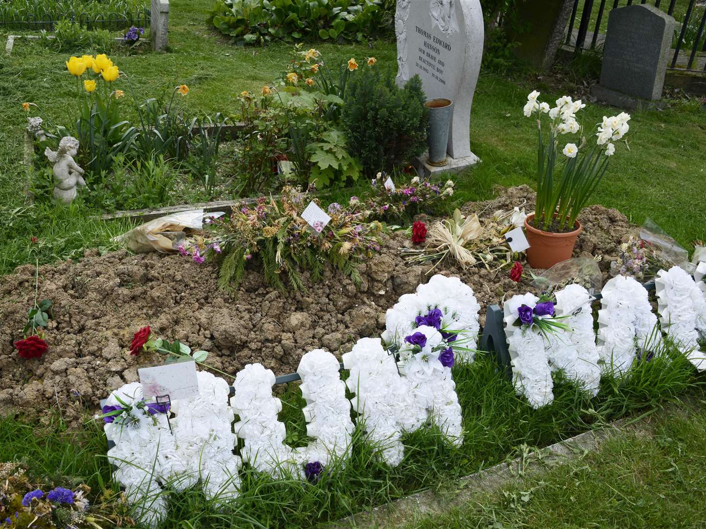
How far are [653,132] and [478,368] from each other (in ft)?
16.1

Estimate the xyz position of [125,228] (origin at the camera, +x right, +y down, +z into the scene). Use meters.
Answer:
(-1.51, -0.24, 4.16)

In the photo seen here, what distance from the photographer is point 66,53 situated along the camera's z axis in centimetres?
785

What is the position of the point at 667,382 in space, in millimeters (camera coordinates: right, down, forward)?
(1531, 578, 3122)

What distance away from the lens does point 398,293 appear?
3766mm

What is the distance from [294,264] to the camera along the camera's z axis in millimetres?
3565

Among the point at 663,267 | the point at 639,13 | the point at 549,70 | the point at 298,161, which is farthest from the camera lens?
the point at 549,70

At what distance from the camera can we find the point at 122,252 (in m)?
3.71

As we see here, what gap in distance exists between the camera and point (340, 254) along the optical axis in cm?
353

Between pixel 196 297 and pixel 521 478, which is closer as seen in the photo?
pixel 521 478

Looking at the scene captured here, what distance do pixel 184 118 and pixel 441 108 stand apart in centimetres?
238

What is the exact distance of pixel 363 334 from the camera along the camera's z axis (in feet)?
11.3

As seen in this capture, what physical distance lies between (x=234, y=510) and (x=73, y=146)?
9.74ft

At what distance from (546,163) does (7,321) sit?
3130 mm

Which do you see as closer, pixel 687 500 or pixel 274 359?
pixel 687 500

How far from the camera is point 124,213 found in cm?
434

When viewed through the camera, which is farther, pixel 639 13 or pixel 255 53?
pixel 255 53

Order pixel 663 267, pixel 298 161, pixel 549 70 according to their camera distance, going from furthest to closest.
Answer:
pixel 549 70
pixel 298 161
pixel 663 267

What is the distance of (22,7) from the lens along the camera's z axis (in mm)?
8740

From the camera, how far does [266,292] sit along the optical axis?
352cm

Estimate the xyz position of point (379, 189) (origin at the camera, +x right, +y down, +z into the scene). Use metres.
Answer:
(0.19, -0.53, 4.53)

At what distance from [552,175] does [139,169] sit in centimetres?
295

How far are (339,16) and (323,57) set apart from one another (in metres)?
1.22
